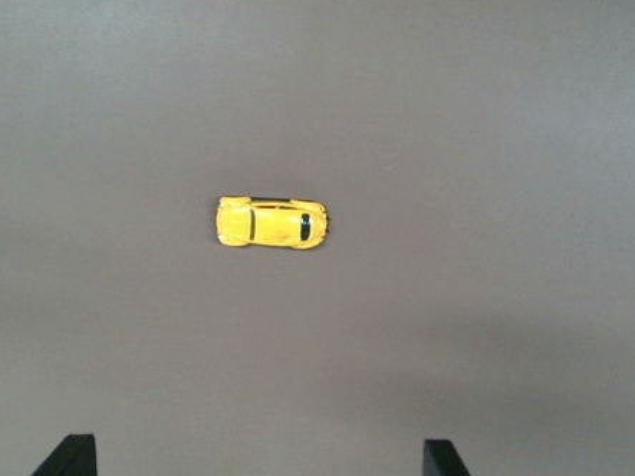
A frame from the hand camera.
What depth does the camera see the surface at (267, 55) at?
532 mm
how far away is the surface at (175, 85) from the camera in this shot
537 mm
Is it more than 800 mm from the camera to the surface at (265, 314)? Answer yes or no.
no
I want to know how far the surface at (497, 56) is from the camera.
530 mm
what is distance of the surface at (223, 167) to the camera
550 mm
Taking depth into account, what's the distance between the surface at (223, 167) and the surface at (239, 186)?
24 mm
Estimate the camera's range to the surface at (239, 186).
553 mm
